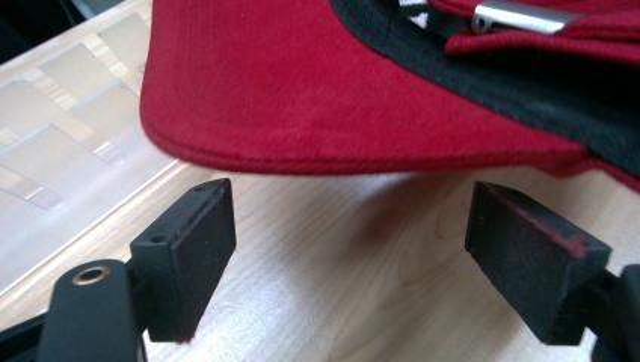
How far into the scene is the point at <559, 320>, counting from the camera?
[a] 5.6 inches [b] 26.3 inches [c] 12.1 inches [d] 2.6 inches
[d]
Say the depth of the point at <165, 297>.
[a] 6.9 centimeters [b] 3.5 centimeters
[a]
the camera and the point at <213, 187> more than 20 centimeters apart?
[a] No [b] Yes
[a]
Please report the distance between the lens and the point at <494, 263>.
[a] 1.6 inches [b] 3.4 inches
[b]
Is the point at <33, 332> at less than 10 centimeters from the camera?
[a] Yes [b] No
[a]
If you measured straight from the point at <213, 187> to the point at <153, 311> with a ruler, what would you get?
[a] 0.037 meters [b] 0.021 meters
[a]
